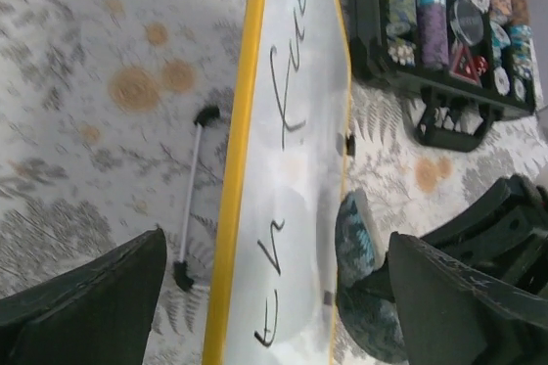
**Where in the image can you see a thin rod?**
(190, 190)

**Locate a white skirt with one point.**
No white skirt in this image.

